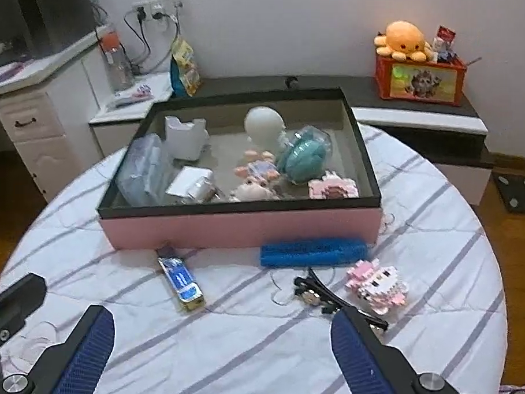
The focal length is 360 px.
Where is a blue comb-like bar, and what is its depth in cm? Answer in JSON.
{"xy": [315, 256], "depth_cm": 31.6}
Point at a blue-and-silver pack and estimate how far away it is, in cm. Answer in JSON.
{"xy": [182, 283], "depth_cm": 32.0}
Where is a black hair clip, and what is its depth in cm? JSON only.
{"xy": [315, 293], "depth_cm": 29.1}
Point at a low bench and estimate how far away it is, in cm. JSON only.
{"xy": [430, 118], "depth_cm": 99.7}
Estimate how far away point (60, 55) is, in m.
1.081
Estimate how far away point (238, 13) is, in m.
1.219
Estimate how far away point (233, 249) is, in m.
0.353
